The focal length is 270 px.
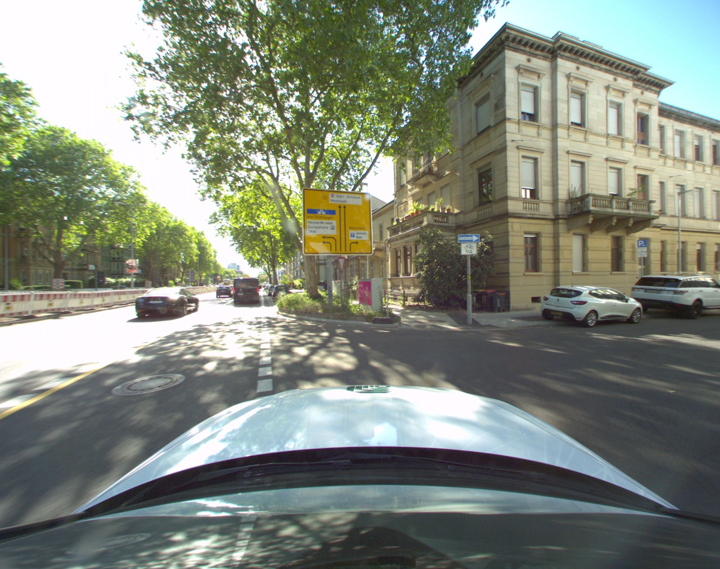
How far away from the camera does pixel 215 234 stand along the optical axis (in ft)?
142

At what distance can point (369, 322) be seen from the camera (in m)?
10.4

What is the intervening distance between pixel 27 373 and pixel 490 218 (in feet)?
54.2

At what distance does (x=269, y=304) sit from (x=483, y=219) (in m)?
16.7

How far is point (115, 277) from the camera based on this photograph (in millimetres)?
64338

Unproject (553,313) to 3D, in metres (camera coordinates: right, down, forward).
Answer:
(7.31, 1.17, 10.43)

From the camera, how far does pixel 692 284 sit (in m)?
11.4

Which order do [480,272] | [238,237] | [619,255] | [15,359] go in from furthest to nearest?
[238,237] → [619,255] → [480,272] → [15,359]

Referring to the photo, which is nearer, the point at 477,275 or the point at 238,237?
the point at 477,275

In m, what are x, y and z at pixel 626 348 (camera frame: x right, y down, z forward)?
(6.15, 1.53, 6.33)

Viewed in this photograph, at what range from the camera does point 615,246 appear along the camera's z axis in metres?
15.8

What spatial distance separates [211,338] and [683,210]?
29581 millimetres

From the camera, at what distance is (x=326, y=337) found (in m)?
7.66

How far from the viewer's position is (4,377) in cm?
444

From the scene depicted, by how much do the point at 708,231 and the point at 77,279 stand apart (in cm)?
8617

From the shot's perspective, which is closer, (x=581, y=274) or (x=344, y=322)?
(x=344, y=322)

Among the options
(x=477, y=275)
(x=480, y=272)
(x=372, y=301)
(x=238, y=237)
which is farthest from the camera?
(x=238, y=237)

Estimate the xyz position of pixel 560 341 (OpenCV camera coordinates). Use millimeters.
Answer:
(5307, 1554, 7313)

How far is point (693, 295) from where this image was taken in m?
11.3

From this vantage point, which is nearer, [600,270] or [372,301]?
[372,301]

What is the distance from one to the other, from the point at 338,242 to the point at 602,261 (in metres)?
14.6

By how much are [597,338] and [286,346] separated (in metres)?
8.48

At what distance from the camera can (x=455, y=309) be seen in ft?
43.8
